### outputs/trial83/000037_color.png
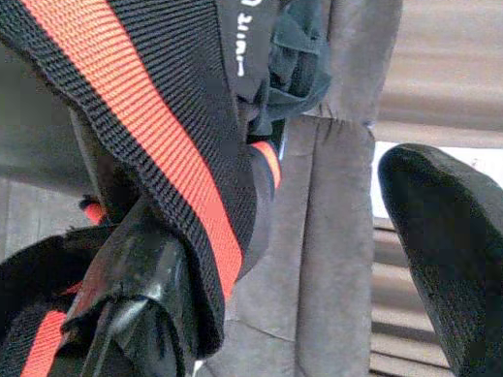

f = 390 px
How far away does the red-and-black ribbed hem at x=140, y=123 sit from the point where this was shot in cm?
6.9cm
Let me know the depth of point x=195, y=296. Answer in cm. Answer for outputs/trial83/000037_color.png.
6.9cm
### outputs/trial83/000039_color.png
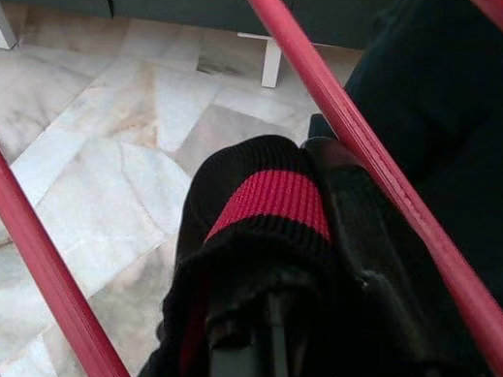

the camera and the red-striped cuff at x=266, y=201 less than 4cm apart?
nope
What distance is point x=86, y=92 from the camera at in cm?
97.7cm
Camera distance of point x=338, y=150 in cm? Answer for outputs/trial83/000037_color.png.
102.4cm
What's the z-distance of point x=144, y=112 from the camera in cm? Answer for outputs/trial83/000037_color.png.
7.1cm
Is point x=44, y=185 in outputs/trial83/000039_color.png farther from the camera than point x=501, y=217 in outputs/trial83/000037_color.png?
yep
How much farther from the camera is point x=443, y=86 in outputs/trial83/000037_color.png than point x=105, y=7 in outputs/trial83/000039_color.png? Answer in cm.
23.5cm
